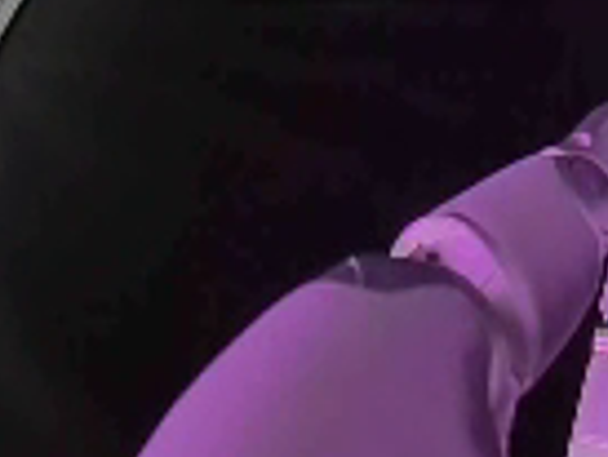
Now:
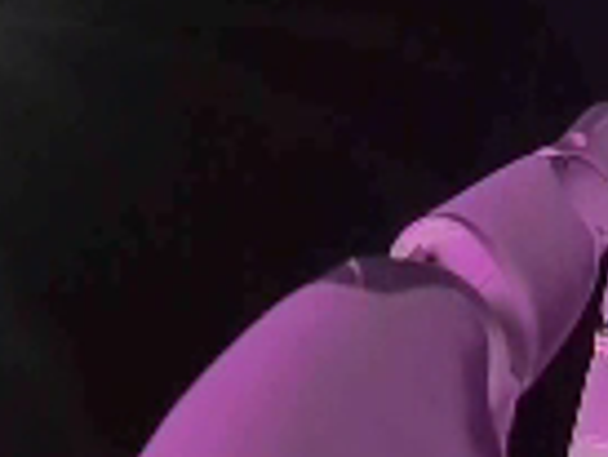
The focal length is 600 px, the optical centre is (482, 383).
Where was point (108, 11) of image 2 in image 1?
[117, 51]
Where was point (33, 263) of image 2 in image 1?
[42, 310]
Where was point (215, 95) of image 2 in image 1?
[224, 139]
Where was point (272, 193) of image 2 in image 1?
[283, 241]
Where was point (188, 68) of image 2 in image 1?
[197, 111]
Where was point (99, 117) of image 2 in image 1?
[108, 161]
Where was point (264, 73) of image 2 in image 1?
[273, 116]
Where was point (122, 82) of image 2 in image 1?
[130, 125]
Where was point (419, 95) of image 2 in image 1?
[432, 138]
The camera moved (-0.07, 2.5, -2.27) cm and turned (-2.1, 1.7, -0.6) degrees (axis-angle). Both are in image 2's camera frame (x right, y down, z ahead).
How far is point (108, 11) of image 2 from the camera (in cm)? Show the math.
In image 1: (117, 51)
Lens distortion: too large to triangulate
Estimated depth ≈ 93.9 cm
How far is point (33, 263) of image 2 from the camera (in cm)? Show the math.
In image 1: (42, 310)
Lens distortion: too large to triangulate
Estimated depth ≈ 79.3 cm
